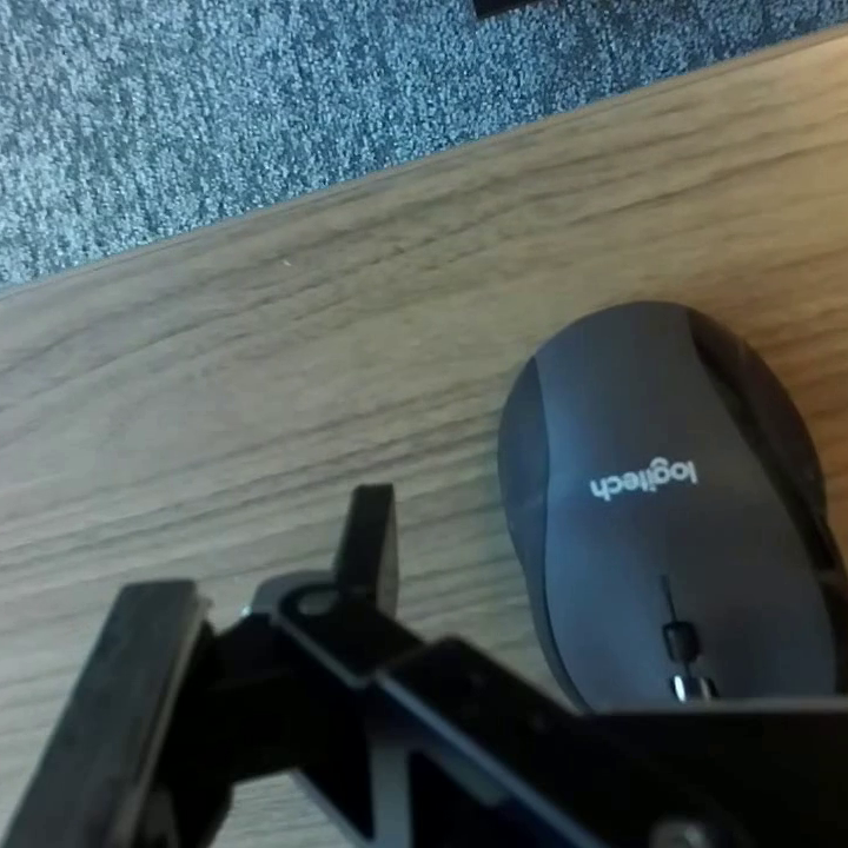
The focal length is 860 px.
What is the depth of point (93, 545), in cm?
23.7
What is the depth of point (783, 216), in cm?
18.7
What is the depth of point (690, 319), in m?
0.180
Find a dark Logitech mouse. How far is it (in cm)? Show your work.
Position in the image: (660, 463)
Endpoints: (517, 551), (822, 476)
Apparent size = √((822 - 517)² + (551 - 476)²) = 314 px
Actual size ≈ 6.2 cm
Depth = focal length · actual size / apparent size = 860 · 6.2 / 314 = 17.0 cm
